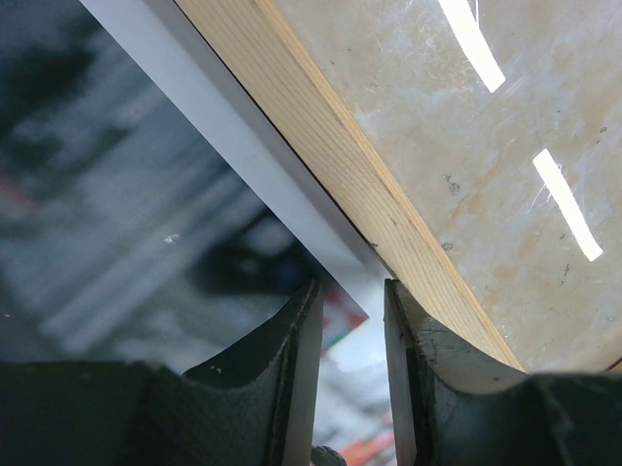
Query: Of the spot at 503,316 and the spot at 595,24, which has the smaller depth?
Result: spot at 595,24
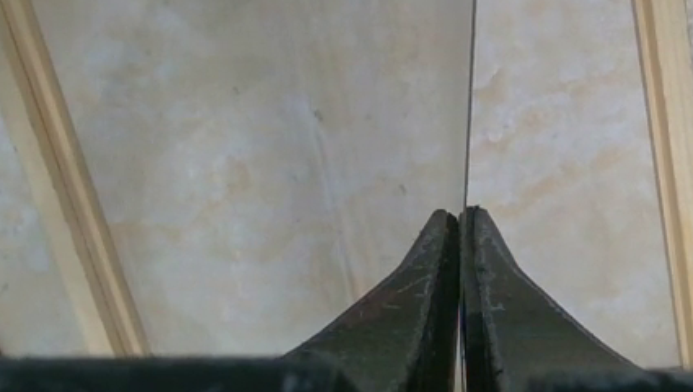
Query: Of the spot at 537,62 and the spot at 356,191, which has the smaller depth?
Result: spot at 537,62
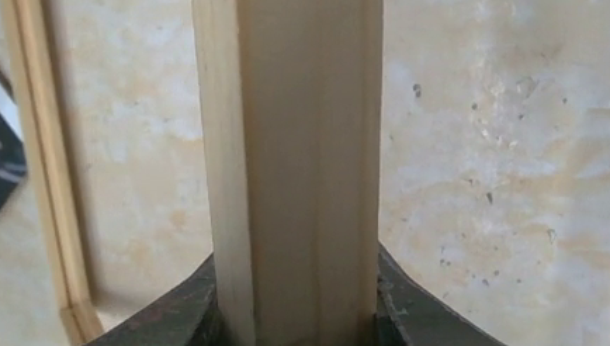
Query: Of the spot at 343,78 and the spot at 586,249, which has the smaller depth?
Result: spot at 343,78
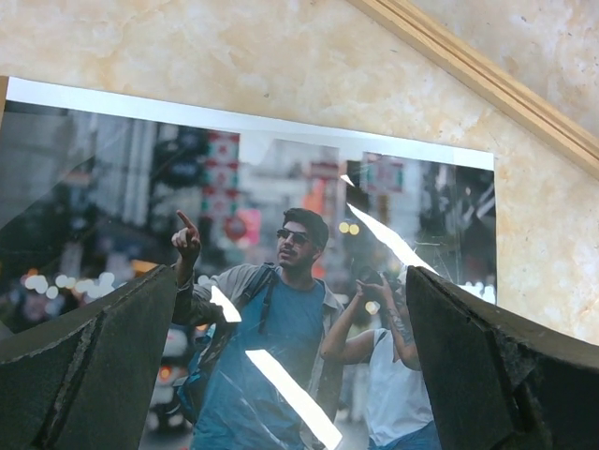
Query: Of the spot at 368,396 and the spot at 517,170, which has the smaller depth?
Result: spot at 368,396
